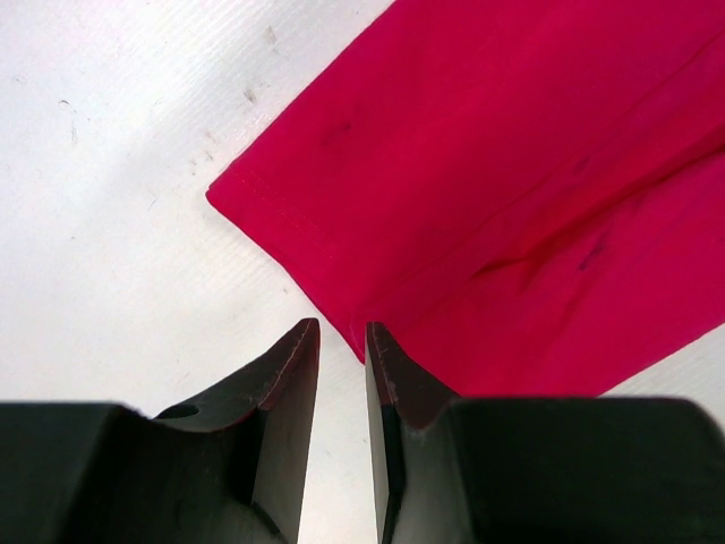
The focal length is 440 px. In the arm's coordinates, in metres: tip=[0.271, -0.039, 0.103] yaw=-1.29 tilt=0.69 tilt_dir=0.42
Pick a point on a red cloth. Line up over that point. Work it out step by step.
Red cloth: pixel (494, 184)
Where the gripper would land: (366, 278)
Gap right in the picture: about 0.062 m
Gap up in the picture: about 0.049 m
Picture right, in the arm's axes = (cos(yaw), sin(yaw)) = (cos(-1.29), sin(-1.29)) = (0.277, -0.961)
Picture up, in the arm's axes = (-sin(yaw), cos(yaw)) = (0.961, 0.277)
Move = gap right * picture right + gap up * picture up = 0.062 * (0.277, -0.961) + 0.049 * (0.961, 0.277) = (0.064, -0.046) m
Target = tip + move = (0.271, -0.039) + (0.064, -0.046) = (0.335, -0.085) m
Distance to move = sqrt(0.064^2 + (-0.046)^2) = 0.079 m
Already lined up (within 0.02 m)? 0.079 >= 0.02, so no
